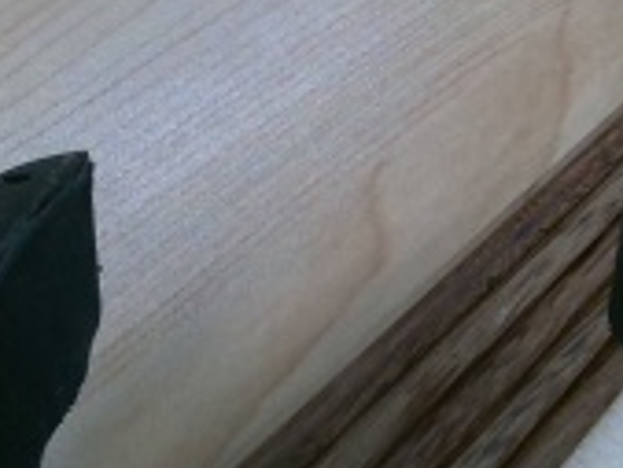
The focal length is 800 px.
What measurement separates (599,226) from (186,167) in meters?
0.071

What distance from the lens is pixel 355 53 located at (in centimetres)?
14.6

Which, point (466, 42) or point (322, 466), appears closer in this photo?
point (322, 466)

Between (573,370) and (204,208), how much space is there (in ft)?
0.210

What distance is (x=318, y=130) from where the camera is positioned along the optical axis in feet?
0.459

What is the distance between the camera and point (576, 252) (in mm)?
136

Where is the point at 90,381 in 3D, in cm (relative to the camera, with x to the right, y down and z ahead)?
(-3.3, 2.2, 12.0)

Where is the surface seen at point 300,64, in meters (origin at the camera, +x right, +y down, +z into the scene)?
(-0.002, -0.031, 0.144)

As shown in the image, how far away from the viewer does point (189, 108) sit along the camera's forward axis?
13.7cm

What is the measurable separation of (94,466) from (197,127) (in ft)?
0.185

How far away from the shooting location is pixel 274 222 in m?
0.133

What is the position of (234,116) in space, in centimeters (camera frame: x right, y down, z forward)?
(-1.4, -2.1, 13.8)

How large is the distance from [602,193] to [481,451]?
5.0cm

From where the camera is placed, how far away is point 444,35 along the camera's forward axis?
0.494 ft

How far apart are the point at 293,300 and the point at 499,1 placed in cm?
7.4

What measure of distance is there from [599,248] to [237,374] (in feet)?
0.209

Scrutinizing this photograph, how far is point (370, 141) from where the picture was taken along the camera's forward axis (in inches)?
5.54

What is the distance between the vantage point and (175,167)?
13.3 centimetres

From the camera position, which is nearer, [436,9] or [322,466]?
[322,466]

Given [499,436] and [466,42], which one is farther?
[466,42]

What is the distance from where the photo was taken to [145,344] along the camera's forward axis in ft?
0.404
